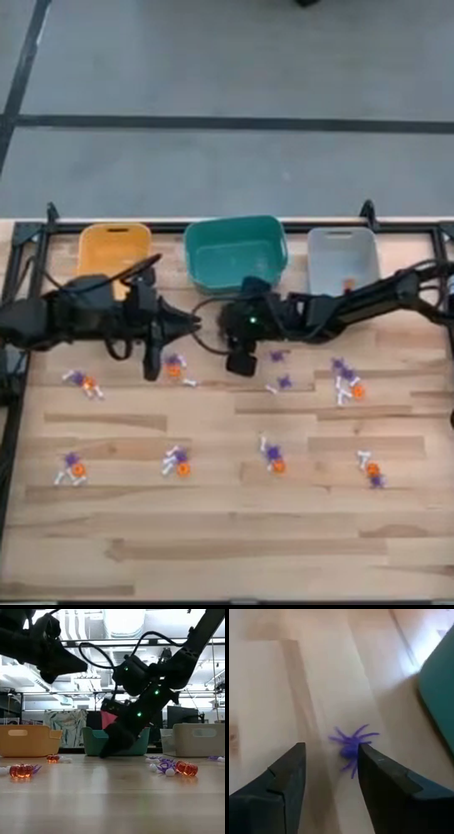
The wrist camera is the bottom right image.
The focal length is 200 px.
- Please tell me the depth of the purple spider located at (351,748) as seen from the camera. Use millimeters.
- 119 millimetres
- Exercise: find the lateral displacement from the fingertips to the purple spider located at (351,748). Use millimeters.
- Right 11 millimetres
